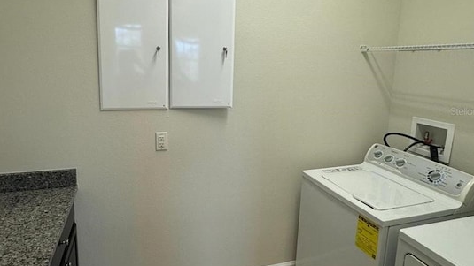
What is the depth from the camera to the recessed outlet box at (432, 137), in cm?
185.8
